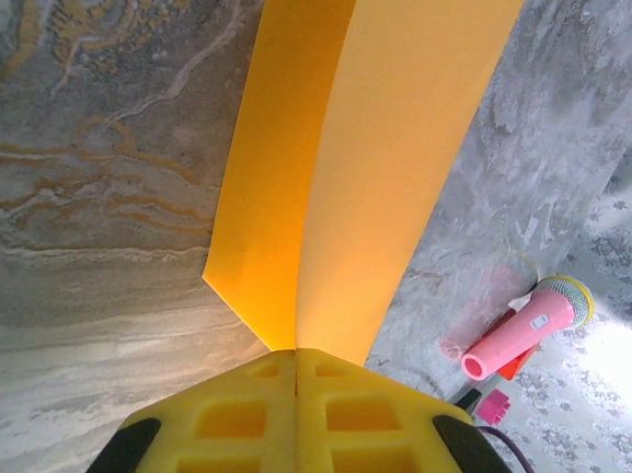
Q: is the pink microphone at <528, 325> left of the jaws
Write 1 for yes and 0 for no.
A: 0
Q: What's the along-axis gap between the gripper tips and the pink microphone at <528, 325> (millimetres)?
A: Around 221 mm
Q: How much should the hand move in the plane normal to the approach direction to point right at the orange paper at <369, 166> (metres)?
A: 0.019 m to the right / 0.036 m up
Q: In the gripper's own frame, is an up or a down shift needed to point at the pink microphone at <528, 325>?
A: Down
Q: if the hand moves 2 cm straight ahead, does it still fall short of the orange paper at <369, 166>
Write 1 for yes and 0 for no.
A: 1
